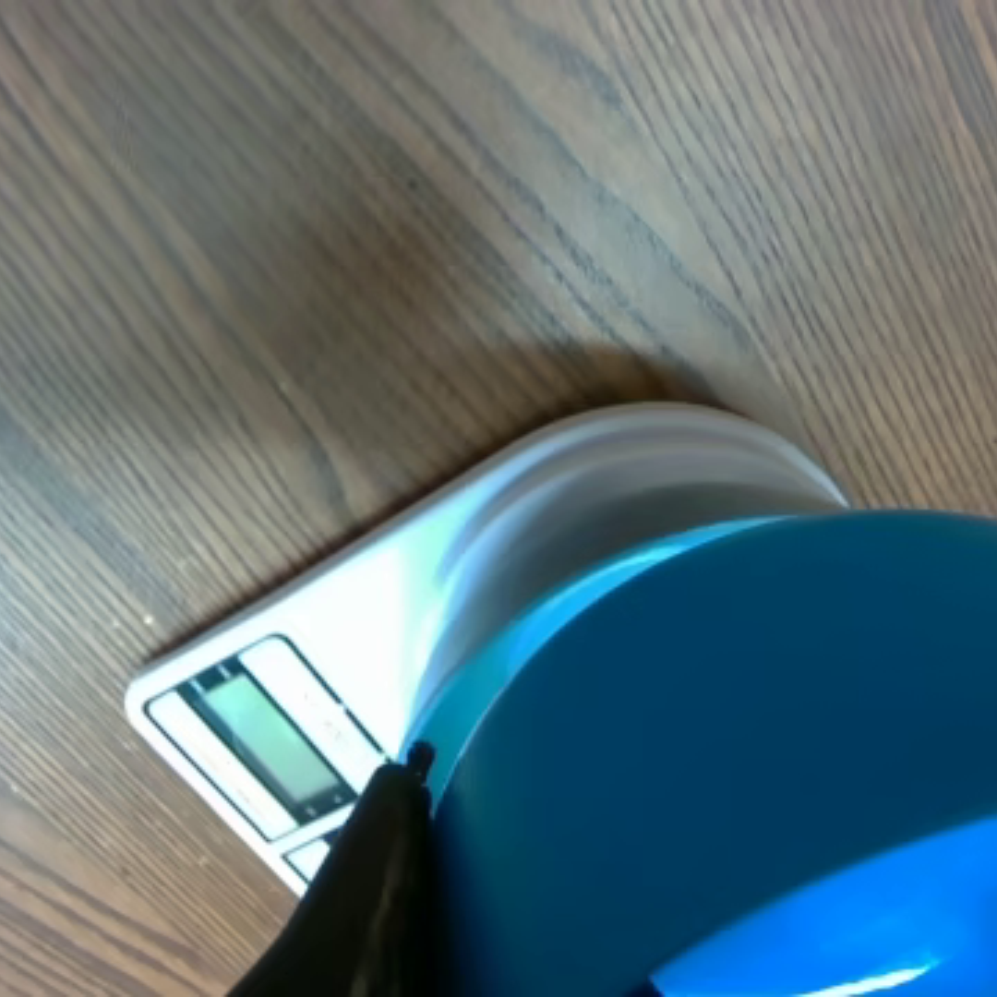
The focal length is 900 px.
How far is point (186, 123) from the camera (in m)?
0.233
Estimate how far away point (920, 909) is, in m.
0.101
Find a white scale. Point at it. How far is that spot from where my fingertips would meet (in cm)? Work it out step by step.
Where the fingertips would meet: pixel (459, 818), depth ≈ 9.5 cm
White scale: pixel (278, 707), depth ≈ 27.8 cm
Ahead = object depth - fingertip depth = 27.8 - 9.5 = 18.3 cm
Right of the fingertips ≈ -5.8 cm
Down from the fingertips ≈ 3.0 cm
Total distance = √(ahead² + right² + down²) = √(18.3² + (-5.8)² + 3.0²) = 19.4 cm
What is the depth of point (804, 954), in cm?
10.2
